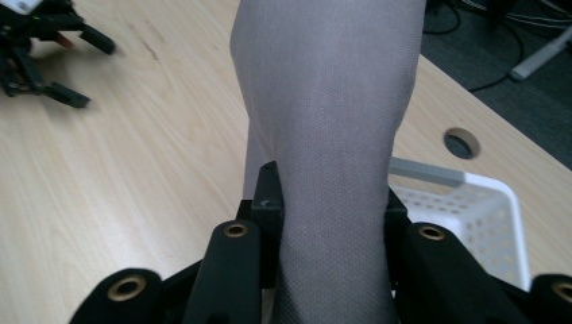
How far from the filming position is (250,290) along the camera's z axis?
52 millimetres

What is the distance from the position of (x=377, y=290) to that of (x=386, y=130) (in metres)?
0.040

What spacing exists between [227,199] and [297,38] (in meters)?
0.259

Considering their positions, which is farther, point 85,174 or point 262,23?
point 85,174

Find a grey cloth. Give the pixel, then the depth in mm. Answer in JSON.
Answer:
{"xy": [331, 101], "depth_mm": 79}

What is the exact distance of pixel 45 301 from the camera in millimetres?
269

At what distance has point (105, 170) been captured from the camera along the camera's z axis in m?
0.333

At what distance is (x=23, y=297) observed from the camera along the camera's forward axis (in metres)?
0.270

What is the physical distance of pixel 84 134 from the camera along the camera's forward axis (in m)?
0.354

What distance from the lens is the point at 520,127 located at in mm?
1279

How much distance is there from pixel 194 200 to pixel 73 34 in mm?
333

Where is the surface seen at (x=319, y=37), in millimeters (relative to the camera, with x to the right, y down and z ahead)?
(10, -36, 84)

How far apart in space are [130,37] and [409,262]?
1.631 feet

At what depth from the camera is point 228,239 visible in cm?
6.8

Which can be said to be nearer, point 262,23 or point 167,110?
point 262,23

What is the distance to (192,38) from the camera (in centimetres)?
43.9

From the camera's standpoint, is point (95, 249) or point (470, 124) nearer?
point (95, 249)

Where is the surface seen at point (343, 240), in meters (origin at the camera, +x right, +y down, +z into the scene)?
(0.014, 0.019, 0.071)

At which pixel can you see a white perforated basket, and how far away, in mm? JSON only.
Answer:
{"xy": [486, 223], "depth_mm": 288}
